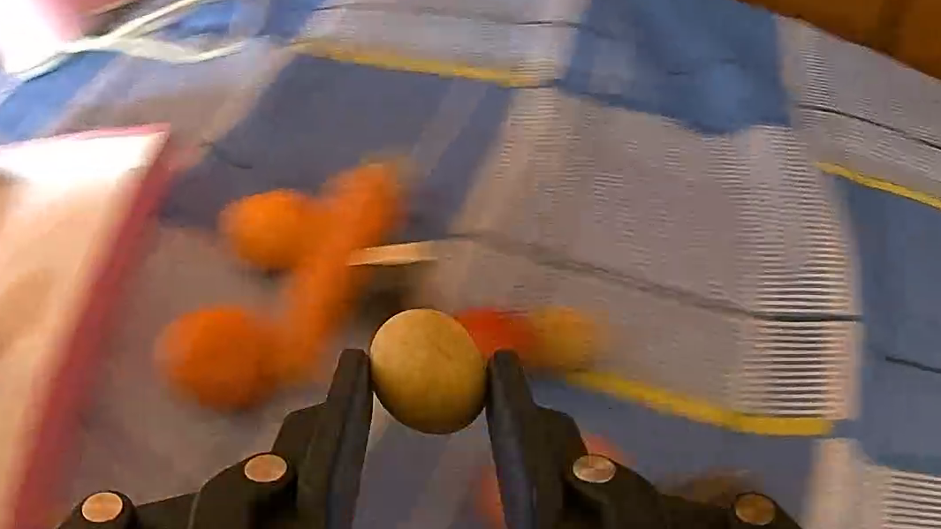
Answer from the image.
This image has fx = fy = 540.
| the small tan round fruit near (427,362) camera depth | 11 centimetres |
